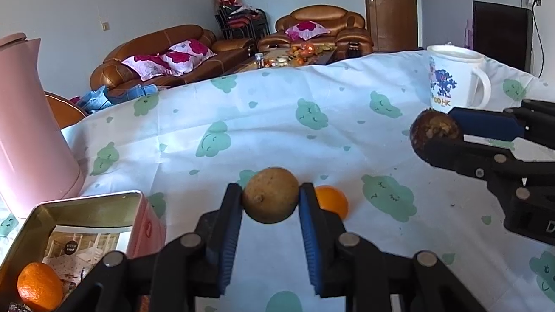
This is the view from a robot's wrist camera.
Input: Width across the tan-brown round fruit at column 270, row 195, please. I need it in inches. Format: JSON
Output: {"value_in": 0.9}
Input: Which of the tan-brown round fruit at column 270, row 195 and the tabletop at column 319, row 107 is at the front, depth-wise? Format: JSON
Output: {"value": "tan-brown round fruit"}
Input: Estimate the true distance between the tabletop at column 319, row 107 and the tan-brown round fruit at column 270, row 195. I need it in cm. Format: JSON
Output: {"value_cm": 30.0}
